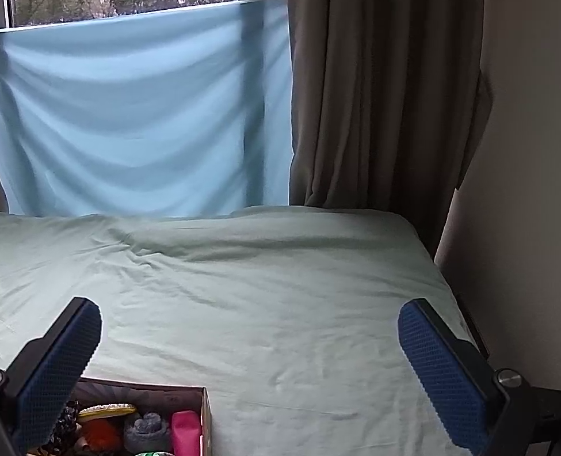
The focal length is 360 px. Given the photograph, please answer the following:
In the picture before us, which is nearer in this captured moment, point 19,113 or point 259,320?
point 259,320

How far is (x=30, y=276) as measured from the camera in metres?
0.730

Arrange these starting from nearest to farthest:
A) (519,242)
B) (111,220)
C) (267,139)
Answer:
1. (519,242)
2. (111,220)
3. (267,139)

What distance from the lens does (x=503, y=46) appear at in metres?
0.667

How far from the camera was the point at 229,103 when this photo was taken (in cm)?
100.8

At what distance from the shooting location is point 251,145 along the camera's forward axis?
1.095 meters

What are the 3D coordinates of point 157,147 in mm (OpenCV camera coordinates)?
(-389, -254, 1055)

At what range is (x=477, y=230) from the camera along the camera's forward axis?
35.27 inches

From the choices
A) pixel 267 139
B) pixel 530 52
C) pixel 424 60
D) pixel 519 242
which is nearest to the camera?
pixel 530 52

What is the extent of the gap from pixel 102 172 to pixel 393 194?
0.966 metres

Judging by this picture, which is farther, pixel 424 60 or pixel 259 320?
pixel 424 60

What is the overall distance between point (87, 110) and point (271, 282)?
788 millimetres

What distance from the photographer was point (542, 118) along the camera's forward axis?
0.591 meters

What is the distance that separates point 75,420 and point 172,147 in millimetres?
852

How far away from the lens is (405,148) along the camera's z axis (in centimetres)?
97.3

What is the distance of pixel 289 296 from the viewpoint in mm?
756

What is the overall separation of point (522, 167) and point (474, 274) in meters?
0.346

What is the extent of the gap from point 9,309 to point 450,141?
123.7 cm

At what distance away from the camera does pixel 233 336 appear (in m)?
0.669

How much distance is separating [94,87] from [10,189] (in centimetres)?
58.6

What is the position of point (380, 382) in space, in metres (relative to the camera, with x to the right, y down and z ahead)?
(0.187, 0.285, 0.589)

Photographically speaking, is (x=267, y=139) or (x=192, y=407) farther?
(x=267, y=139)

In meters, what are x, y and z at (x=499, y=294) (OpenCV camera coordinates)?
(0.575, 0.182, 0.784)
